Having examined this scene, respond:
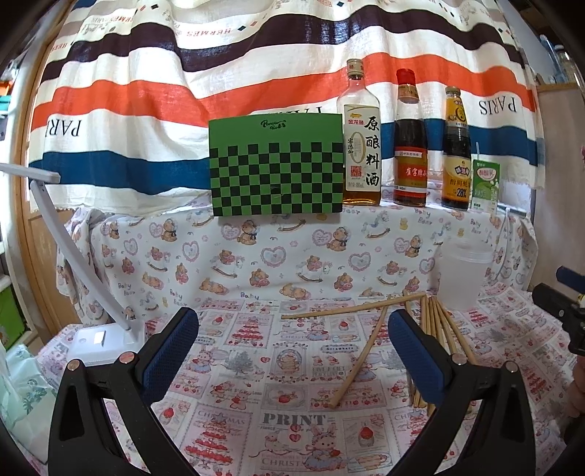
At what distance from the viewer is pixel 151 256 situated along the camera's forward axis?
32.9 cm

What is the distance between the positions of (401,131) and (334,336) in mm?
338

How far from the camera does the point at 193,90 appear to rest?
28.7 cm

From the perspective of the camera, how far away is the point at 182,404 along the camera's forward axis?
154mm

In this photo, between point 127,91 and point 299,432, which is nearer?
point 299,432

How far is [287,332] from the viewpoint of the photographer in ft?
0.904

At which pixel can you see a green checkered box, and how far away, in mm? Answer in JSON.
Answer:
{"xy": [276, 165], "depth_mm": 268}

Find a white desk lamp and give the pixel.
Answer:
(99, 339)

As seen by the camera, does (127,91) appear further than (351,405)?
Yes

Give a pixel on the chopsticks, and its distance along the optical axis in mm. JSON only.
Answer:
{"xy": [369, 341], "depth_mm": 248}

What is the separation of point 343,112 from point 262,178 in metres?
0.168

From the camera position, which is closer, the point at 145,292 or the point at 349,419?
the point at 349,419

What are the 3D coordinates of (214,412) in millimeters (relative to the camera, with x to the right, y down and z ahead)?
(-69, 151, 152)

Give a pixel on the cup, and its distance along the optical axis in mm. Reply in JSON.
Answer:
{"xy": [463, 278], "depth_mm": 261}

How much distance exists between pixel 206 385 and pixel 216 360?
3.9 centimetres

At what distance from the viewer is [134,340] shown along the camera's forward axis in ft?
0.694

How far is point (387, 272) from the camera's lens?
0.343 metres

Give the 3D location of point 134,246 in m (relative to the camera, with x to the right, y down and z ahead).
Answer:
(-0.274, 0.003, 0.325)

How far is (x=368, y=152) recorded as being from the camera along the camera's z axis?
310mm

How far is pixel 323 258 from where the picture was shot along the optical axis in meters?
0.333

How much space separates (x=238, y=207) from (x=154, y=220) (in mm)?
154
